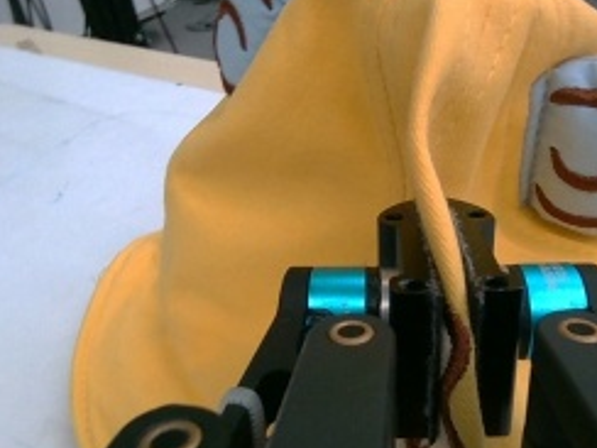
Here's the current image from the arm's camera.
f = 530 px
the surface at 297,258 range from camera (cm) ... 16.5
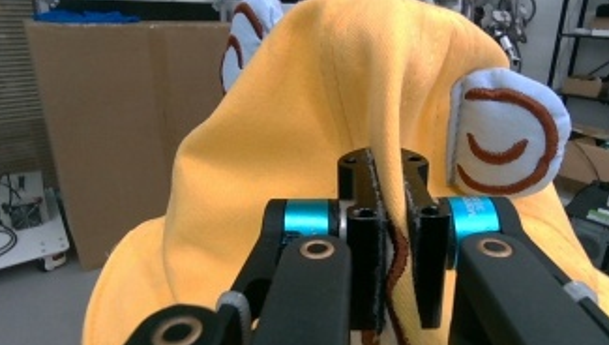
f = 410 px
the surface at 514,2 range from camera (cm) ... 282.1
